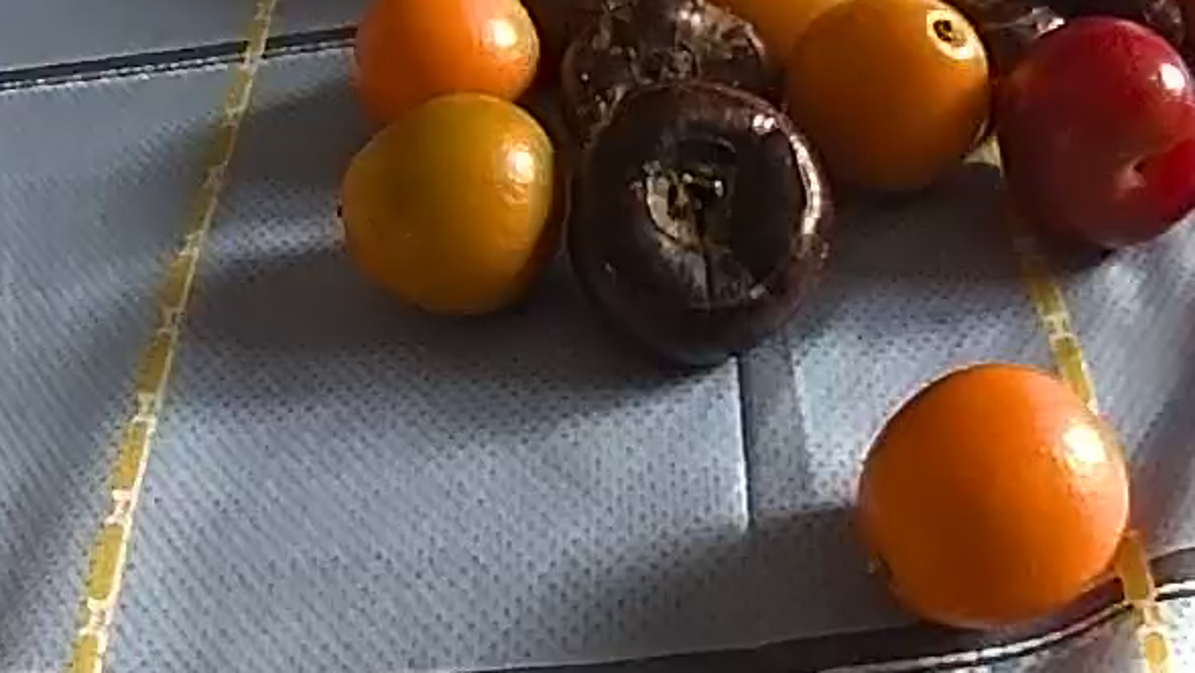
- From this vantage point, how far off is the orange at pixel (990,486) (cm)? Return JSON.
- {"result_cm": 15.5}
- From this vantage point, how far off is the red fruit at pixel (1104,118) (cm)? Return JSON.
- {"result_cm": 20.2}
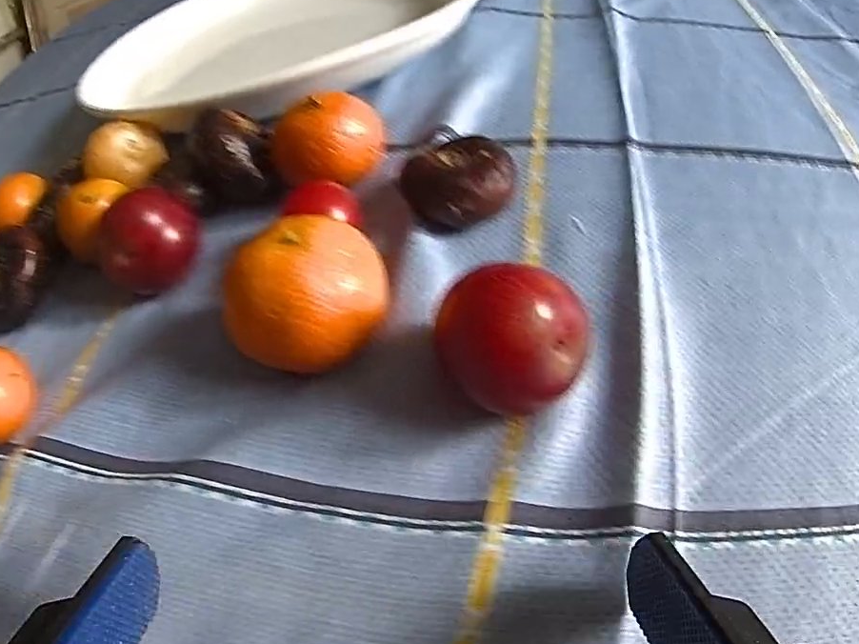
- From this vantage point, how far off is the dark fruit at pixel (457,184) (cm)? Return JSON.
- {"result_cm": 19.1}
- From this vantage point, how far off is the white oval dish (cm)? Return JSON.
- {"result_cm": 35.2}
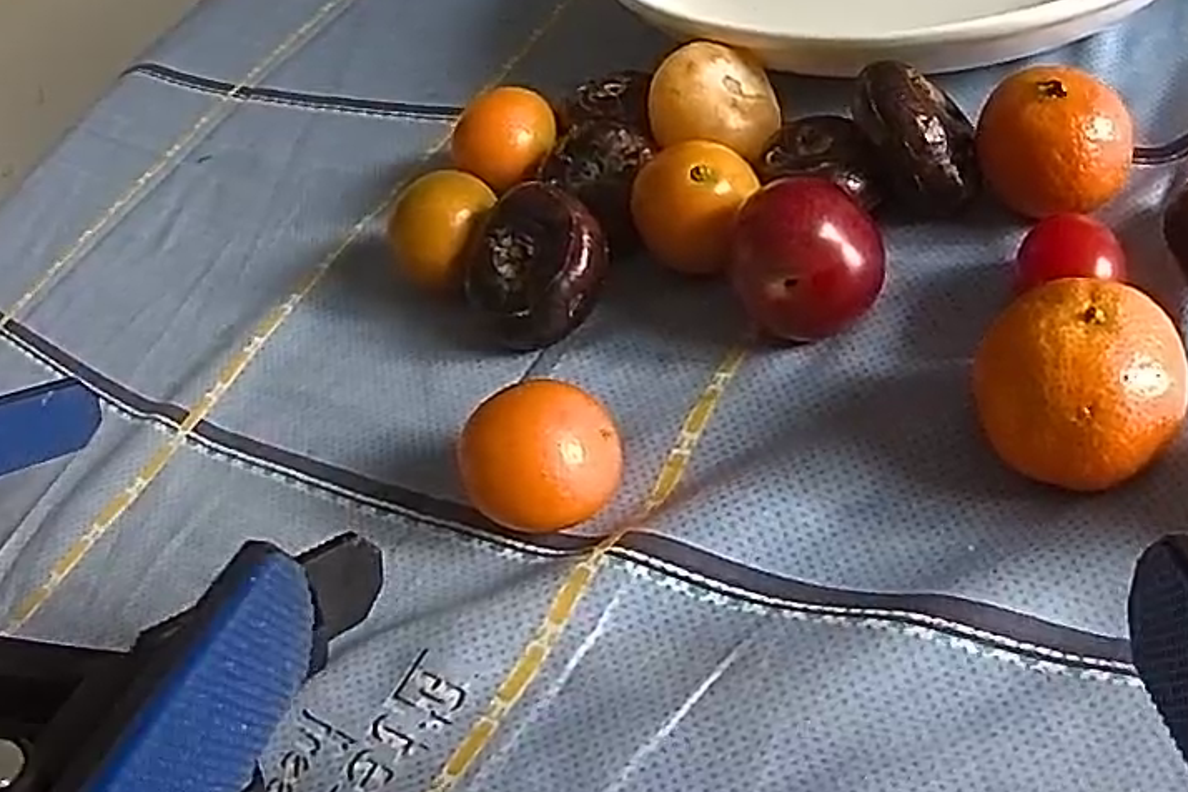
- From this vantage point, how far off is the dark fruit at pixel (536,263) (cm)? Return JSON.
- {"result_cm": 27.8}
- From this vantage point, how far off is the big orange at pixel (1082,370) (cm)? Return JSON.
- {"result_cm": 19.7}
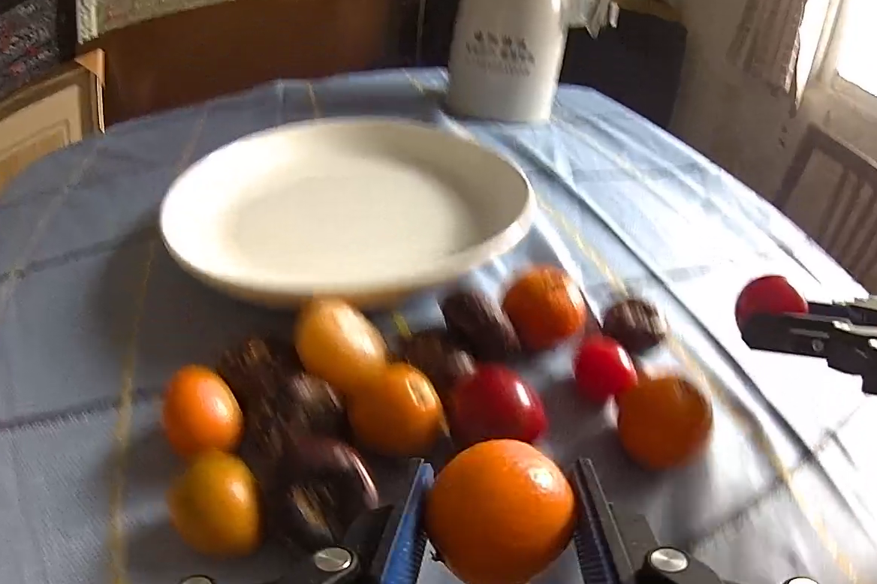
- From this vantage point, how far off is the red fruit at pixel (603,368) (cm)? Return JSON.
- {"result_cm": 22.0}
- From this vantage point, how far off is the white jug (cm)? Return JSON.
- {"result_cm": 42.7}
